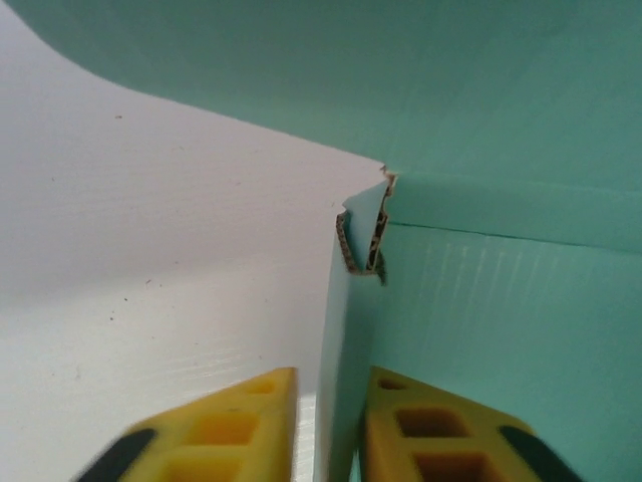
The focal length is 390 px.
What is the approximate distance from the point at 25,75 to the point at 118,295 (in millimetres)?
90

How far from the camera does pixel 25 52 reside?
0.148 meters

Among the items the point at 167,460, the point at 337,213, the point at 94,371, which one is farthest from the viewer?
the point at 337,213

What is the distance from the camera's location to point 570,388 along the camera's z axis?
169 mm

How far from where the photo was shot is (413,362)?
16.3 cm

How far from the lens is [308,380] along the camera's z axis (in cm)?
16.6

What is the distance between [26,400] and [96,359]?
2.6 cm

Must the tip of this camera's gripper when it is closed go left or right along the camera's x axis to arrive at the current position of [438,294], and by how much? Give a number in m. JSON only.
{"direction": "right", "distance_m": 0.047}

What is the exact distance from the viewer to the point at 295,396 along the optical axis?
0.080 m

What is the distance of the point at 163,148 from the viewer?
0.159m

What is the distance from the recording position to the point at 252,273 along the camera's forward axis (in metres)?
0.164

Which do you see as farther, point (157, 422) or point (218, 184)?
point (218, 184)

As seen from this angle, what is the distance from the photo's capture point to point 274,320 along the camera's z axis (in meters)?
0.164

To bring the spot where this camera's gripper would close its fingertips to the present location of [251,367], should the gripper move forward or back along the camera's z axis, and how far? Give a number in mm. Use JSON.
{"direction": "forward", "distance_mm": 67}

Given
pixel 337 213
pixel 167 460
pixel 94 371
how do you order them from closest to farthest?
pixel 167 460 < pixel 94 371 < pixel 337 213

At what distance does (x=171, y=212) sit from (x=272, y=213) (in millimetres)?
41

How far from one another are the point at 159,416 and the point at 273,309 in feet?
0.320

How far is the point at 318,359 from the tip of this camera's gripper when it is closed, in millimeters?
76

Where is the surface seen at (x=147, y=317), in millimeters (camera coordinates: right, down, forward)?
(-66, 30, 152)

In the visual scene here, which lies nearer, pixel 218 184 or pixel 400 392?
pixel 400 392

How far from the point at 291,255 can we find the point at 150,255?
5.6 cm

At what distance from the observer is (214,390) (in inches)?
6.13

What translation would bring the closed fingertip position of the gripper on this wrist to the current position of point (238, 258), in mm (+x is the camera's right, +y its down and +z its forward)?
(-35, -27, 70)

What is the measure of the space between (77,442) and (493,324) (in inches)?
6.53

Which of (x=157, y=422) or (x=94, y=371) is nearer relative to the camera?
(x=157, y=422)

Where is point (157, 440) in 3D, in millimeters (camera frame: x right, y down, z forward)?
(-25, 31, 61)

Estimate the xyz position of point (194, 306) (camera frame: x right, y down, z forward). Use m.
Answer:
(-0.049, 0.026, 0.157)
